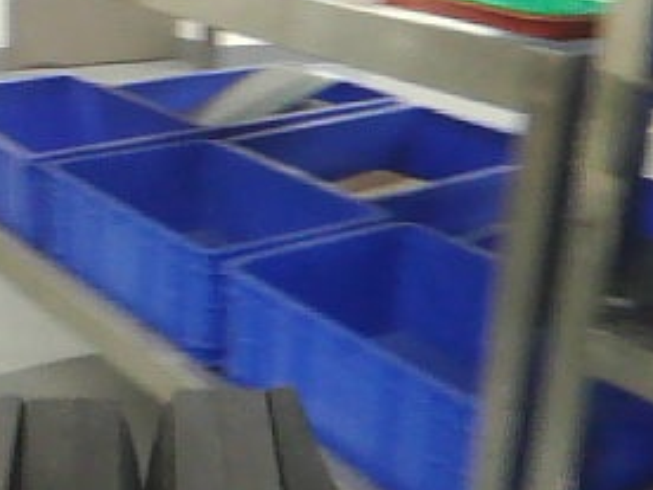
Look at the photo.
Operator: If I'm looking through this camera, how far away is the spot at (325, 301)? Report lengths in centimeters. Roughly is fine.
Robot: About 155 centimeters from the camera.
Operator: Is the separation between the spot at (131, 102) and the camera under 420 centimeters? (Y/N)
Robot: Y
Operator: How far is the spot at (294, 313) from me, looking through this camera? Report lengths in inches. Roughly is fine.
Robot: Its depth is about 53 inches.
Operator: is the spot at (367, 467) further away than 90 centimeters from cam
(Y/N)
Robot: Y
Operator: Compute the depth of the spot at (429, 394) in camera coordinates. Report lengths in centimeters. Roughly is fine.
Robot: The spot at (429, 394) sits about 121 centimeters away.
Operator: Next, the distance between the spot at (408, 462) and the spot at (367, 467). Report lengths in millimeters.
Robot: I'd say 66 millimeters.
